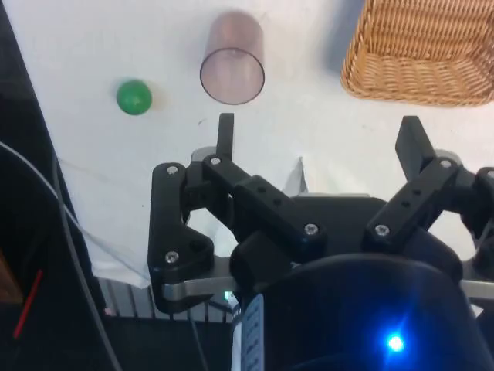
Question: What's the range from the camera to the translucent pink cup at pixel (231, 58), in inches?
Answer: 18.9 in

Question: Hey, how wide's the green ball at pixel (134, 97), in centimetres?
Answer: 4.4 cm

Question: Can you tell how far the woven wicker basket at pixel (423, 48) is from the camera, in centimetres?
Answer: 55.4 cm

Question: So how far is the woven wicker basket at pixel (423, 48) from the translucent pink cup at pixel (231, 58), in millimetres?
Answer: 236 mm

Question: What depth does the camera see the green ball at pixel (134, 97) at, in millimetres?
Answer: 597 mm

